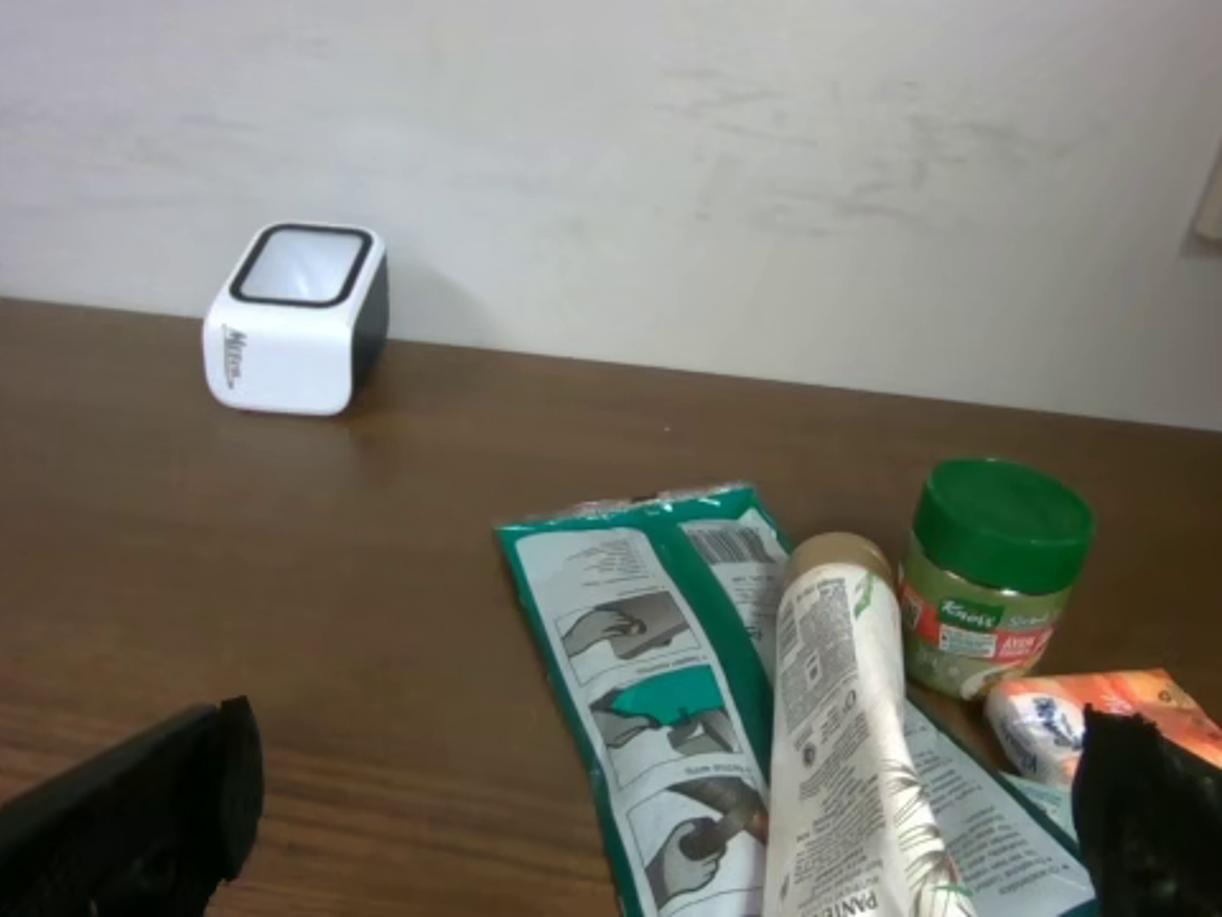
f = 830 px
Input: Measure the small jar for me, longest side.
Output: 3.9 inches
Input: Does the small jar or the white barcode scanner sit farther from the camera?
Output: the white barcode scanner
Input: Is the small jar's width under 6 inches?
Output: yes
